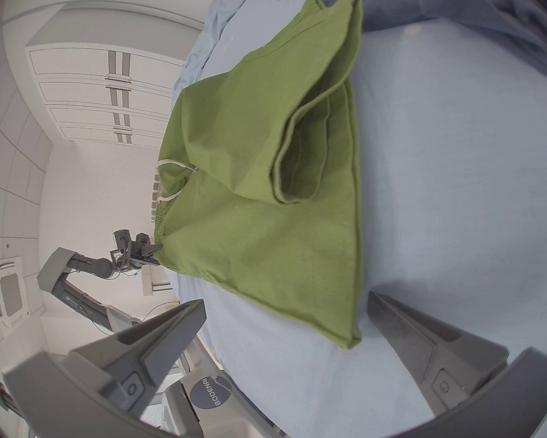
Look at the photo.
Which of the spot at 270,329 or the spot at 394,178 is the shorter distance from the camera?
spot at 394,178

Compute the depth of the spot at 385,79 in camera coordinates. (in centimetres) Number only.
6.5

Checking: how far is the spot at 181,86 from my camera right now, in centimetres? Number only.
70.5

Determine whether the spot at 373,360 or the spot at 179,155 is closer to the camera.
spot at 373,360

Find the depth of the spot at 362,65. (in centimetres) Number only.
7.4

